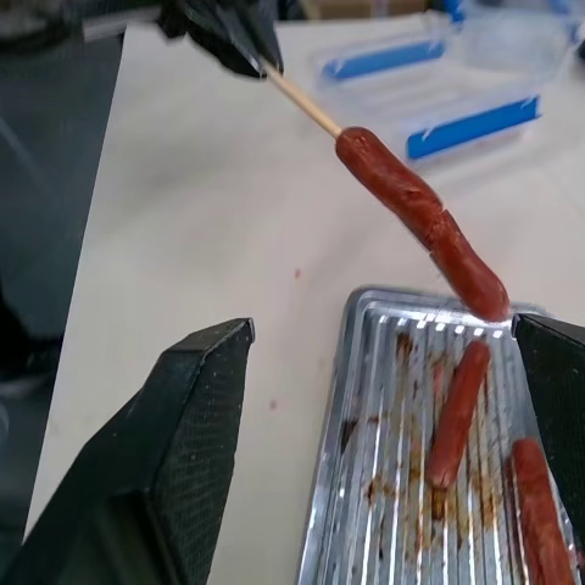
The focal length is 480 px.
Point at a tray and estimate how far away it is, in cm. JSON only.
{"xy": [379, 529], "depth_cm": 23.0}
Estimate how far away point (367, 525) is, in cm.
23.1
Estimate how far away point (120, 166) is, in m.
0.40
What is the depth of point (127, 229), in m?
0.35
